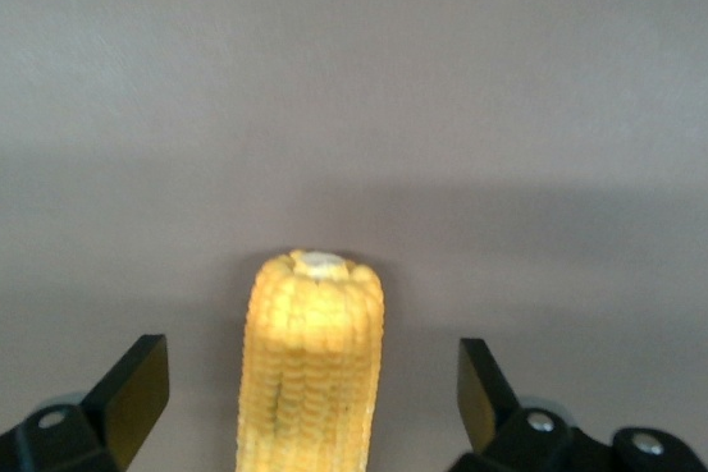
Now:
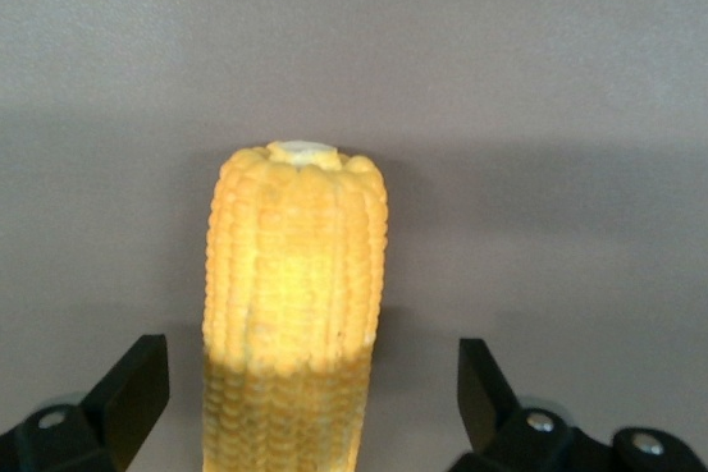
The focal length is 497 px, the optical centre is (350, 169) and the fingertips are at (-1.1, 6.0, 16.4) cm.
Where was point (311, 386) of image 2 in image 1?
[324, 450]
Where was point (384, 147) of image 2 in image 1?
[382, 251]
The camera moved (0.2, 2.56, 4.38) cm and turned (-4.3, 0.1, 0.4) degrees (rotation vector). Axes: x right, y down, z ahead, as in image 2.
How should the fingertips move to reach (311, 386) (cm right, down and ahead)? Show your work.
Match in image 1: (324, 450)
Lens distortion: small, but there's too little parallax to triangulate reliably
Depth ≈ 12.9 cm
Right of the camera = (x - centre x) * depth / focal length = (311 - 350) * 12.9 / 497 = -1.0 cm
Down from the camera = (y - centre y) * depth / focal length = (386 - 169) * 12.9 / 497 = 5.6 cm
Offset = (right, down, depth) - fingertips = (-1.0, 5.6, 12.9) - (-1.1, 6.0, 16.4) = (0.1, -0.4, -3.5) cm
Between the fingers? maybe
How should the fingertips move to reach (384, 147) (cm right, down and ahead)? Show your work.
Match in image 1: (382, 251)
Lens distortion: small
Corrected for the turn = (382, 251) rotated by (4.3, -0.1, -0.4) degrees = (381, 213)
Parallax in y = 213 - 147 = 66 px
Pixels from centre = 213 - 169 = 44 px
Depth = (focal length * move down - pixels from centre * move ahead) / parallax = (497 * 2.56 - 44 * 4.38) / 66 = (1272.32 - 192.72) / 66 = 1079.6 / 66 = 16.4 cm
Right of the camera = (x - centre x) * depth / focal length = (384 - 350) * 16.4 / 497 = 1.1 cm
Down from the camera = (y - centre y) * depth / focal length = (147 - 169) * 16.4 / 497 = -0.7 cm
Offset = (right, down, depth) - fingertips = (1.1, -0.7, 16.4) - (-1.1, 6.0, 16.4) = (2.2, -6.7, 0.0) cm
Between the fingers? no
